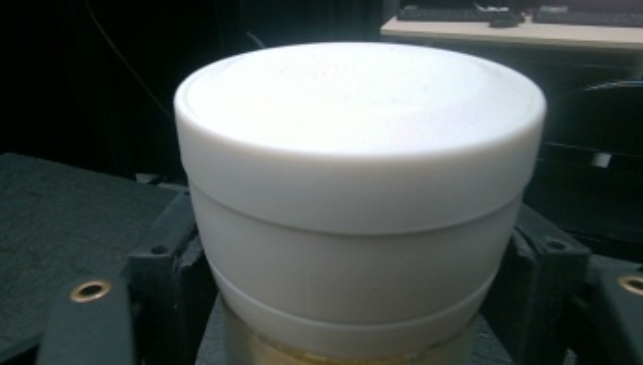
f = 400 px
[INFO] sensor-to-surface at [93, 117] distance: 132.4 cm.
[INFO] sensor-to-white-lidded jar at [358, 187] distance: 5.1 cm.
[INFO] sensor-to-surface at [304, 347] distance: 6.7 cm.
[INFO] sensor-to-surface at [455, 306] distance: 6.7 cm.
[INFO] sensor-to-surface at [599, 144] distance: 94.6 cm.
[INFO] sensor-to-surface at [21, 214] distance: 27.2 cm.
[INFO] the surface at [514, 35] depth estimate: 163.0 cm.
